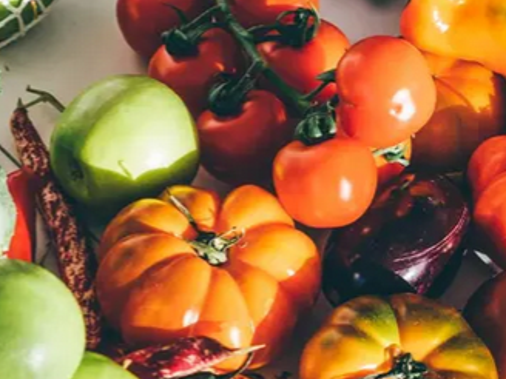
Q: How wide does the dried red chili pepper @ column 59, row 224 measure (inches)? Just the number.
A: 0.6
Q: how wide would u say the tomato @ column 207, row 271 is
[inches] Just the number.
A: 4.1
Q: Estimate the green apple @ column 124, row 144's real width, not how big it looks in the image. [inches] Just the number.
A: 2.9
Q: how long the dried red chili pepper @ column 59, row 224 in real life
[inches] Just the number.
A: 4.9
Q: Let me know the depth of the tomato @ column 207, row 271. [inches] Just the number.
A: 31.0
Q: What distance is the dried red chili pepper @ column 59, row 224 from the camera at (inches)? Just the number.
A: 33.2
